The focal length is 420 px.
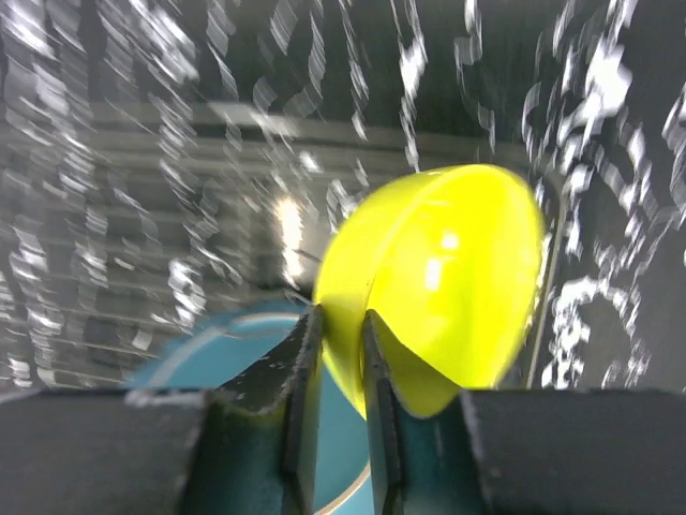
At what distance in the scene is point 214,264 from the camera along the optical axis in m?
0.354

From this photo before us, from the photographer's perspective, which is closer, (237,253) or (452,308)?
(452,308)

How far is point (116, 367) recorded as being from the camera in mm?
397

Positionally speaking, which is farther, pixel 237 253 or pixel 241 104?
pixel 237 253

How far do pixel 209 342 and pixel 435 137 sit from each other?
210mm

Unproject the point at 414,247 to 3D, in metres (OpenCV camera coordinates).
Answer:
(0.034, -0.008, 0.216)

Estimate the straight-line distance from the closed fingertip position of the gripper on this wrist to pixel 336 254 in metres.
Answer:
0.024

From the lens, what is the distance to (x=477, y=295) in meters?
0.222

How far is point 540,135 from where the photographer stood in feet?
0.934

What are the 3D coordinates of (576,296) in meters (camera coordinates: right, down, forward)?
(0.165, 0.025, 0.300)

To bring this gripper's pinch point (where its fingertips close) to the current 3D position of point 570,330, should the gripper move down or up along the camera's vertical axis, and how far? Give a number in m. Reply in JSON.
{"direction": "down", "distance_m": 0.031}

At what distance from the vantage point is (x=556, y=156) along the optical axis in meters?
0.285

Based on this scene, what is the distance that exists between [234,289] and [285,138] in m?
0.131

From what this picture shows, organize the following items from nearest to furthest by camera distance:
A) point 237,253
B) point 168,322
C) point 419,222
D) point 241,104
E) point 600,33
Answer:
1. point 419,222
2. point 600,33
3. point 241,104
4. point 237,253
5. point 168,322

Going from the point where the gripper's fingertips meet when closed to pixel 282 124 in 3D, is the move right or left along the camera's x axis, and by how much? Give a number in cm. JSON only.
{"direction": "left", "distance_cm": 4.8}

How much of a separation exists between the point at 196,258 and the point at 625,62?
343 millimetres

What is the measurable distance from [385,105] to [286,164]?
0.086 m

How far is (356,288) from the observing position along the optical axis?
13.7 centimetres

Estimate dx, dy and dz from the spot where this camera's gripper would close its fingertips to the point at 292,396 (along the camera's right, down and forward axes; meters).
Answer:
(-0.008, 0.004, -0.075)

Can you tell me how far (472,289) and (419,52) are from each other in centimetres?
17.4

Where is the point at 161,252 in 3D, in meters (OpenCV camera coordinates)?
(-0.161, -0.008, 0.362)

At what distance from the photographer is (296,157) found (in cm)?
32.2

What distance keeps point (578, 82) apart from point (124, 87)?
341 millimetres

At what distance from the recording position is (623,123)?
0.896 ft

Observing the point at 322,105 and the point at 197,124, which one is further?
the point at 197,124

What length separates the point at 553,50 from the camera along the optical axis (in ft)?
0.896

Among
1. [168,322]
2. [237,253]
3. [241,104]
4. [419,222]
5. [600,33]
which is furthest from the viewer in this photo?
[168,322]
